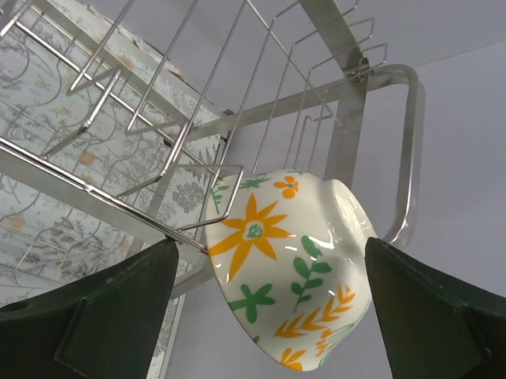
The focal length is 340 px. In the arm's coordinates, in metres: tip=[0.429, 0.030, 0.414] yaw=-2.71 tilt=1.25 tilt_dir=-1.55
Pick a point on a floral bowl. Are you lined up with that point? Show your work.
Floral bowl: at (286, 269)
Spot straight below the gripper: (264, 243)
Gap right in the picture ≈ 0.006 m
Gap up in the picture ≈ -0.011 m
Picture right, in the arm's axes = (cos(yaw), sin(yaw)) = (cos(-2.71), sin(-2.71)) = (-0.908, -0.418)
Picture up, in the arm's axes = (-sin(yaw), cos(yaw)) = (0.418, -0.908)
Move = gap right * picture right + gap up * picture up = 0.006 * (-0.908, -0.418) + (-0.011) * (0.418, -0.908) = (-0.010, 0.007) m
Target = tip + move = (0.429, 0.030) + (-0.010, 0.007) = (0.419, 0.037) m
Distance to move = sqrt((-0.010)^2 + 0.007^2) = 0.012 m
Lined up (within 0.02 m)? 0.012 < 0.02, so yes
